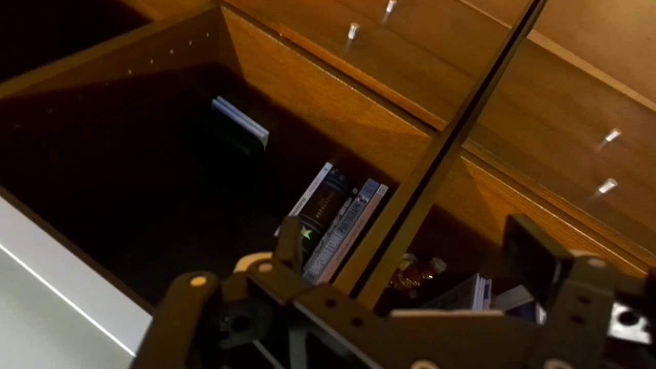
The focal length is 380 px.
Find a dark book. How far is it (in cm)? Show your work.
Pixel: (320, 210)
Edge pixels: (305, 205), (331, 222)
Size in the image = √((331 - 305)² + (222 - 205)²) = 31 px
Real size ≈ 4.4 cm
Distance from the camera = focal length · real size / size in the image = 380 · 4.4 / 31 = 53.9 cm
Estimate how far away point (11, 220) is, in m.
0.261
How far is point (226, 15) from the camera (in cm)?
51.6
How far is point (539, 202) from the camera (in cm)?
44.8
